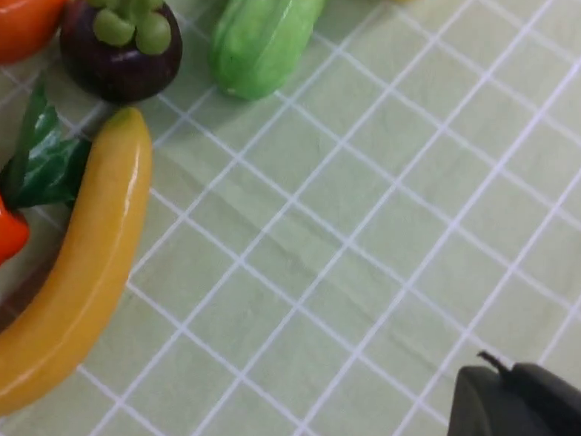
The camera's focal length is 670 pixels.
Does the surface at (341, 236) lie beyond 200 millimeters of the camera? yep
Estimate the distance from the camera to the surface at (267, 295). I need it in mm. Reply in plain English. I'd estimate 353 millimeters.
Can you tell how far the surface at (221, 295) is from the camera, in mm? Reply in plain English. Looks like 349 millimeters.
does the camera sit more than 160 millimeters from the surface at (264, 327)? yep
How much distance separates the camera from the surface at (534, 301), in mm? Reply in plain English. I'd say 378 millimeters.
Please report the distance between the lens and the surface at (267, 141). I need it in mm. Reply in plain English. 387 millimeters or so.
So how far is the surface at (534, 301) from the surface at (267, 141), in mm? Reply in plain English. About 172 millimeters apart.
